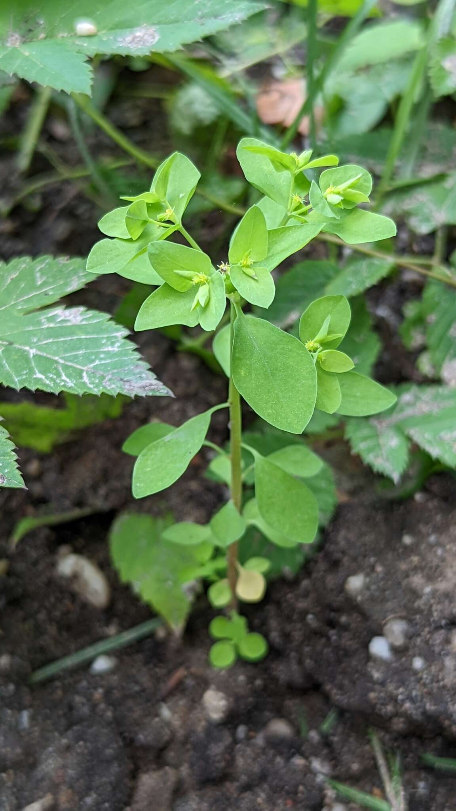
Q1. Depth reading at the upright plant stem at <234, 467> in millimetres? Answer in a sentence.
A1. Its depth is about 183 millimetres.

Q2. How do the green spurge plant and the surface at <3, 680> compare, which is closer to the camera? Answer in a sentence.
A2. It's the green spurge plant.

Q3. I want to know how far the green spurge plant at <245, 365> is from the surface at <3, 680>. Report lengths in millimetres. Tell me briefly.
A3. 117 millimetres or so.

